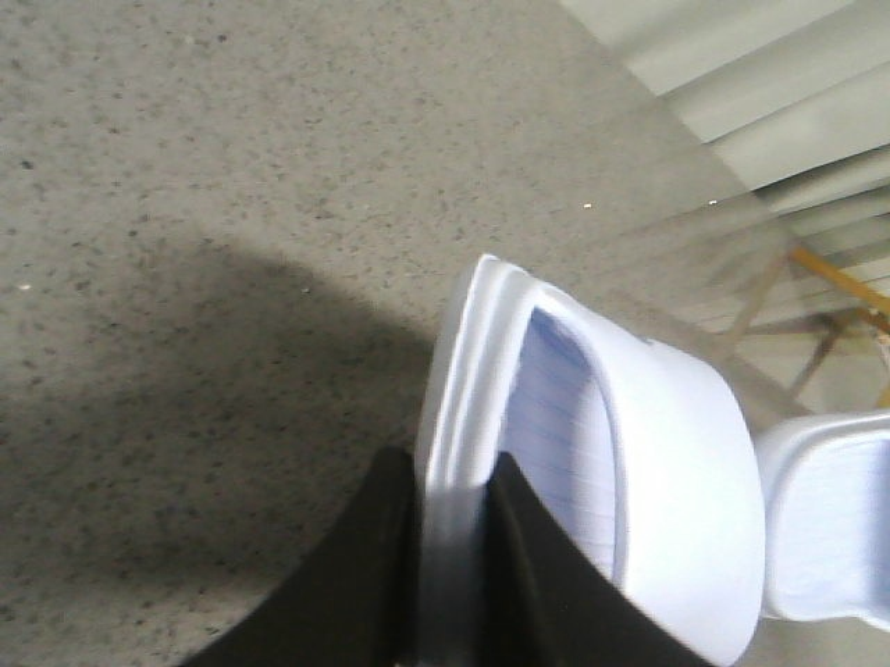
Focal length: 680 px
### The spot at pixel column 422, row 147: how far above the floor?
It's 0.000 m up.

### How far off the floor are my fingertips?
The tips are 0.109 m up.

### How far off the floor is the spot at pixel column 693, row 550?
Its height is 0.117 m.

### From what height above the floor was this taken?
It's 0.185 m up.

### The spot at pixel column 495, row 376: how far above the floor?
It's 0.118 m up.

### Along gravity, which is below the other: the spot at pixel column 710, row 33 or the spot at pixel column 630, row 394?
The spot at pixel column 710, row 33 is lower.

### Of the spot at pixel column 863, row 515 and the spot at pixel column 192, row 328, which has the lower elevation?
It's the spot at pixel column 192, row 328.

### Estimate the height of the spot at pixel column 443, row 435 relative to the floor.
Its height is 0.116 m.

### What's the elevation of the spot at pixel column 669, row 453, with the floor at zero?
Its height is 0.120 m.

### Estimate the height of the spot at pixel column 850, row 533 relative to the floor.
It's 0.122 m up.

